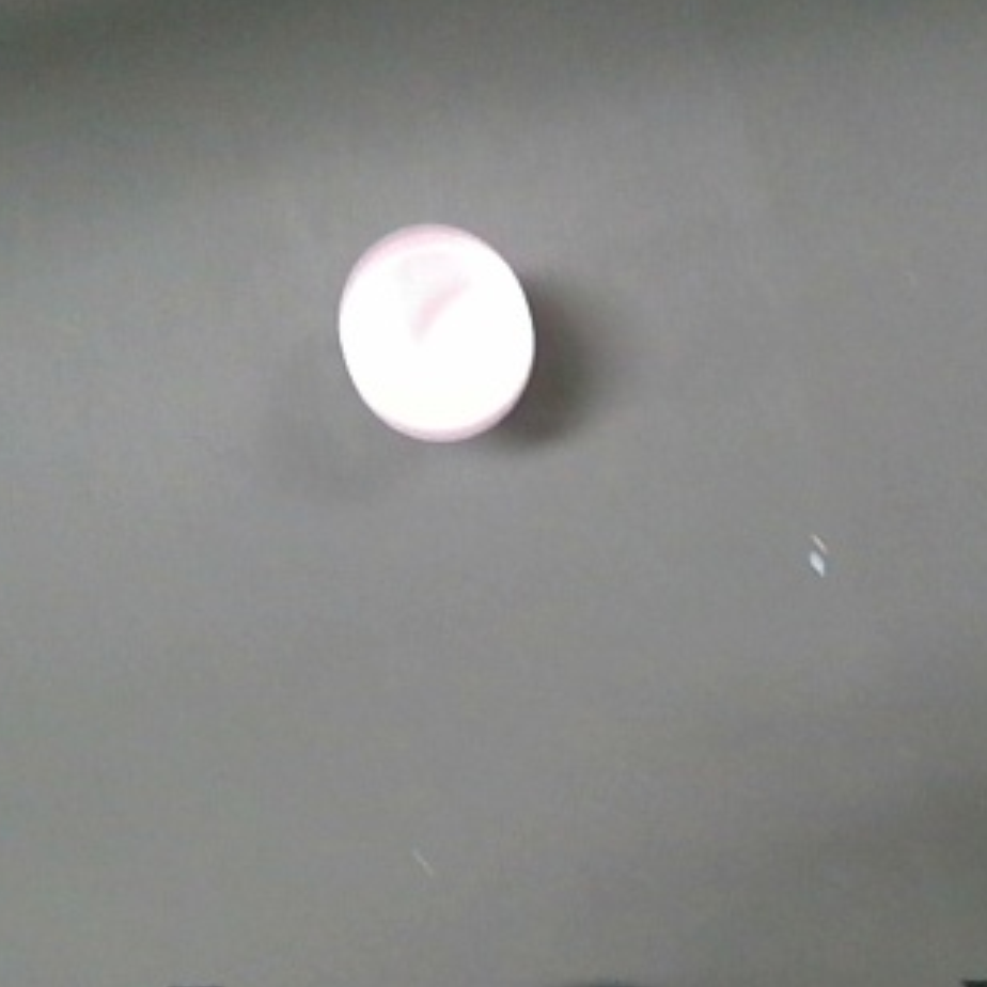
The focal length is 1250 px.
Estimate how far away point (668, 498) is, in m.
0.58
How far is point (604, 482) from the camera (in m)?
0.58
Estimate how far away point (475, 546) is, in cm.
58.0
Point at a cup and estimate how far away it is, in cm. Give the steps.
Pixel: (437, 331)
Edges: (435, 225), (435, 440)
Span in pixels = 440 - 225 = 215 px
Actual span ~ 8.6 cm
Distance from the camera = focal length * actual span / span in pixels = 1250 * 8.6 / 215 = 50.0 cm
